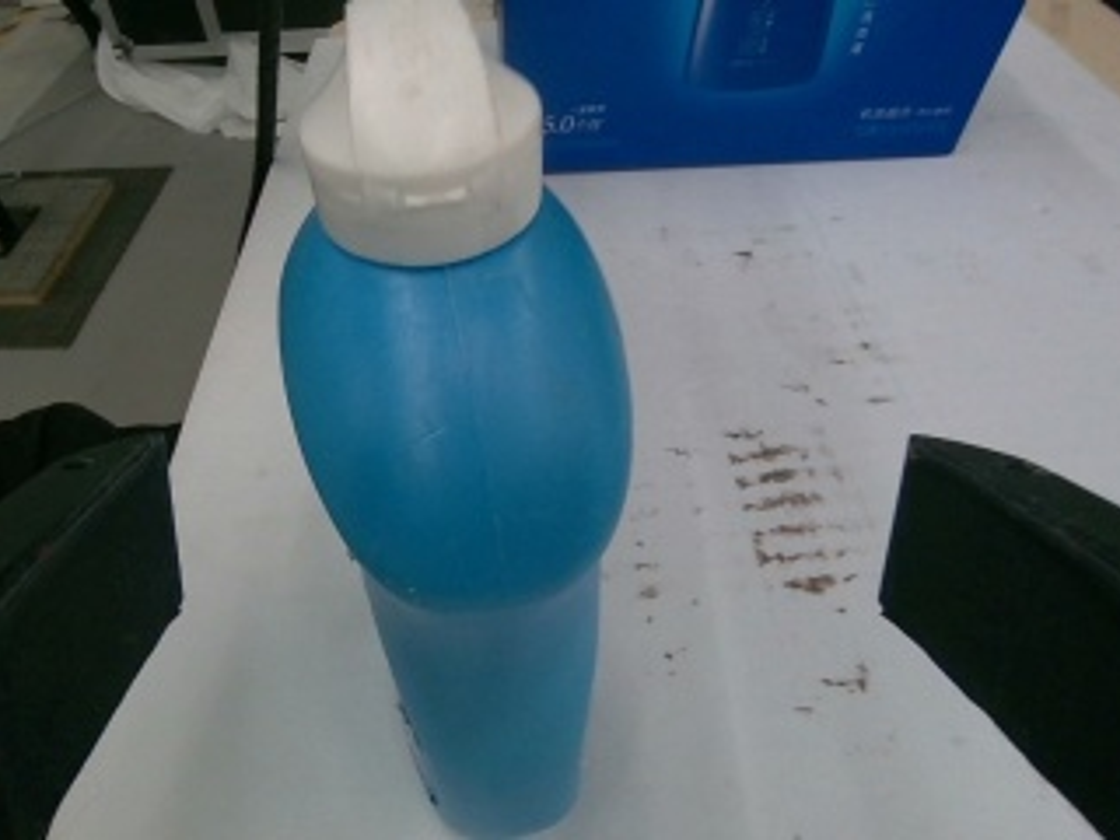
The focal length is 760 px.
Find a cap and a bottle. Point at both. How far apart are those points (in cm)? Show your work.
Cap: pixel (418, 131), depth ≈ 9.1 cm
Bottle: pixel (449, 344), depth ≈ 9.9 cm
Offset across the image ≈ 2.5 cm
Depth offset = 9.9 - 9.1 = 0.8 cm
Distance = √(offset across the image² + depth offset²) = √(2.5² + 0.8²) = 2.6 cm
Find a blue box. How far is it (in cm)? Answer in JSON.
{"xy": [684, 82], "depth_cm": 38.6}
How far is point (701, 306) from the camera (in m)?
0.349
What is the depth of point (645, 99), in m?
0.394
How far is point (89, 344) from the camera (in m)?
1.374
